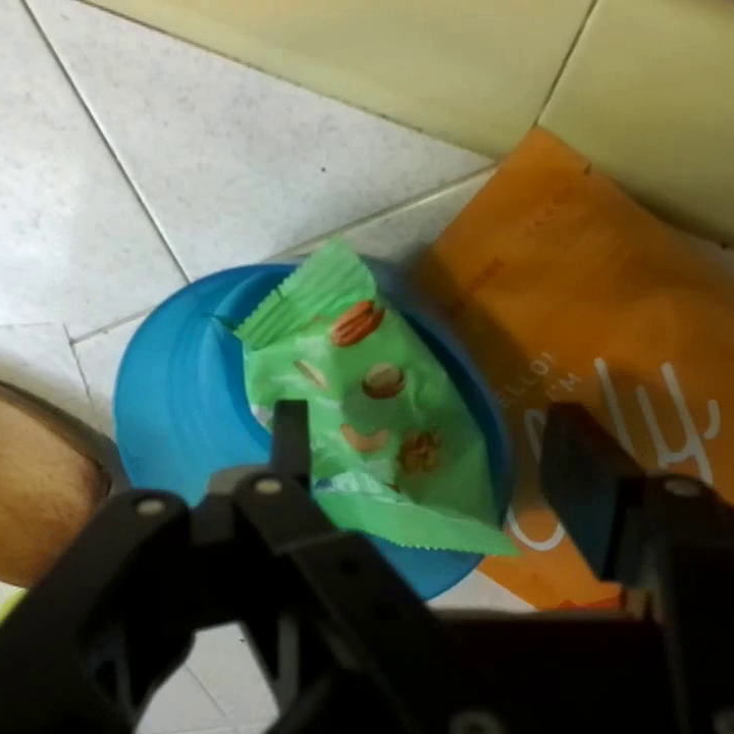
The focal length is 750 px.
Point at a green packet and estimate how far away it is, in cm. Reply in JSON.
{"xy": [338, 355], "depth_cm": 18.8}
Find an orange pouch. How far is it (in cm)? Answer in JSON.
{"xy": [601, 322], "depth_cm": 22.2}
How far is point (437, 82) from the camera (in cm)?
20.2
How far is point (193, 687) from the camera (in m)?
0.38
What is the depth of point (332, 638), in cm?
8.5
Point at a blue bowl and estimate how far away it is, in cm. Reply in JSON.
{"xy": [189, 431], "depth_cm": 25.9}
